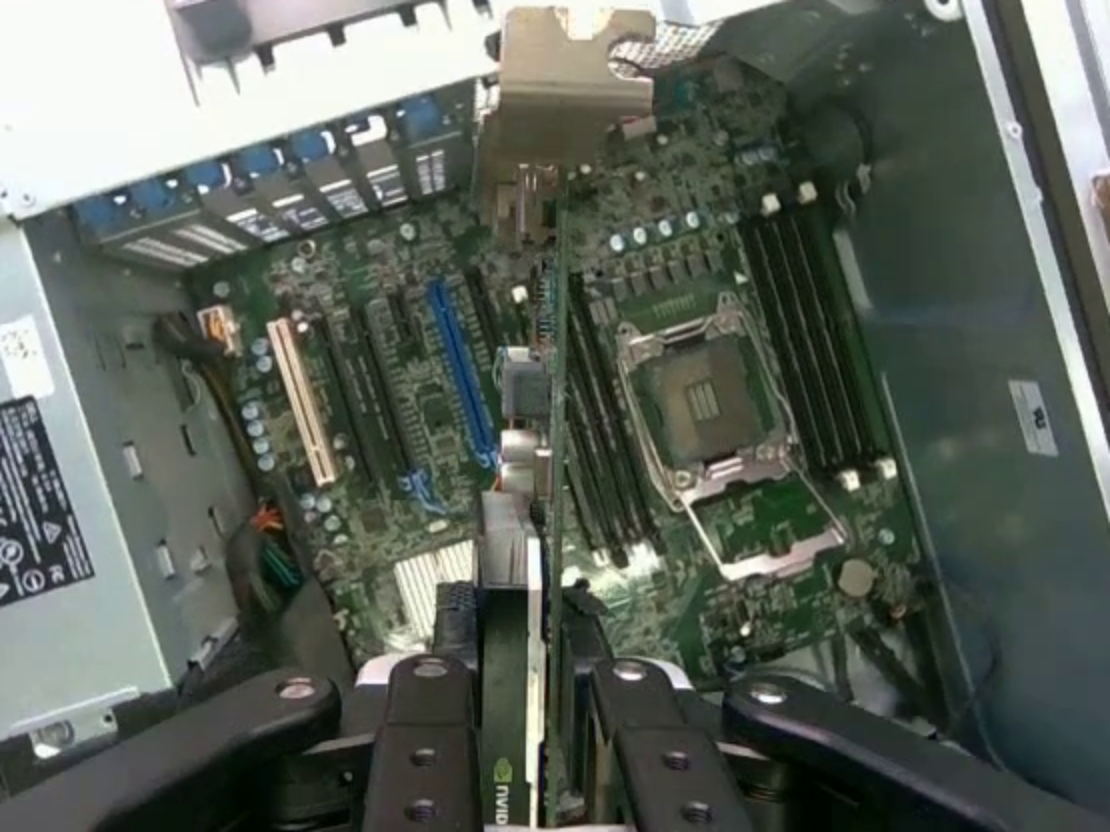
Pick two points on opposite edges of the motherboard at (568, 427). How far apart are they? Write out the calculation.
True span ≈ 31.0 cm
Endpoints: (293, 532), (852, 319)
Span in the image = √((852 − 293)² + (532 − 319)²) = 598 px
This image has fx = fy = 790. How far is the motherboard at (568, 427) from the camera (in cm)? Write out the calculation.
Depth = focal length × true span / span in the image = 790 × 31.0 / 598 = 41.0 cm
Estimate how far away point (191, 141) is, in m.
0.25
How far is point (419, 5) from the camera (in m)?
0.42
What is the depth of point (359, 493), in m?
0.41
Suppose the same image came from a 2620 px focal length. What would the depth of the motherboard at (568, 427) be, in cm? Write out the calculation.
Depth = focal length × true span / span in the image = 2620 × 31.0 / 598 = 135.8 cm
